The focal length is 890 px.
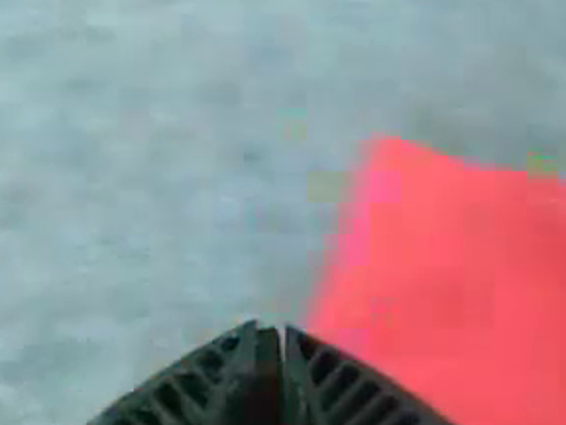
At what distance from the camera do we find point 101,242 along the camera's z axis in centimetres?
32.6

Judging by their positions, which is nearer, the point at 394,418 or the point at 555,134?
the point at 394,418

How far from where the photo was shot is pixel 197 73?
339mm

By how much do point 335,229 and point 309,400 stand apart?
21.6 cm

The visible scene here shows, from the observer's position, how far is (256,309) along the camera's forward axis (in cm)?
32.1

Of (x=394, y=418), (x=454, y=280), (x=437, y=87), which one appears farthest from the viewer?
(x=437, y=87)

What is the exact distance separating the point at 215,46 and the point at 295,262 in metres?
0.089

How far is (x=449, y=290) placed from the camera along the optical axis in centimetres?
28.3

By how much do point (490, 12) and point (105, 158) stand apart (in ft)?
0.518

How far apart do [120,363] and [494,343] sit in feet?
0.426

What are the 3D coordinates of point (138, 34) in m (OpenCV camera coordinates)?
(-0.055, -0.068, 0.342)

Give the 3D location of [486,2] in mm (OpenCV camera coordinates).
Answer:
(80, -82, 344)

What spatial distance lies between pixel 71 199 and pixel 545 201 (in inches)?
6.60

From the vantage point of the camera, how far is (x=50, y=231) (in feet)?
1.073

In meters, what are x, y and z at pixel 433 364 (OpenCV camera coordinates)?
(0.047, 0.047, 0.277)

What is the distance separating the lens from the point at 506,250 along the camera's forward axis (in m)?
0.283

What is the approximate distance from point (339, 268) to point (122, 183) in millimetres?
87

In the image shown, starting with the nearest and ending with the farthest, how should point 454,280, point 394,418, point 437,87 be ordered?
point 394,418 < point 454,280 < point 437,87

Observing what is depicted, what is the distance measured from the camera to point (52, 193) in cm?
33.0

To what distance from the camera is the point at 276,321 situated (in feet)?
1.050

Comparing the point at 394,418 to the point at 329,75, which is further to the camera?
the point at 329,75

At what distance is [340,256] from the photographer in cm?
30.6
